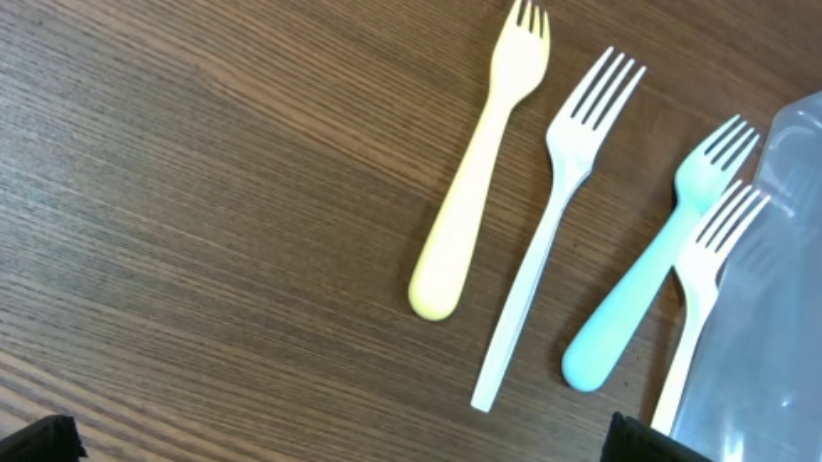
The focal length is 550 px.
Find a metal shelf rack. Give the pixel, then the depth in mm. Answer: not found
Can you see the blue fork? True or false? Answer: true
Is the gripper to the left of the yellow fork at (473, 165) in the image? True or false? Answer: true
how much further forward from the jaw tips to the white fork at (550, 219)
In mm, please. Digits only. Answer: 156
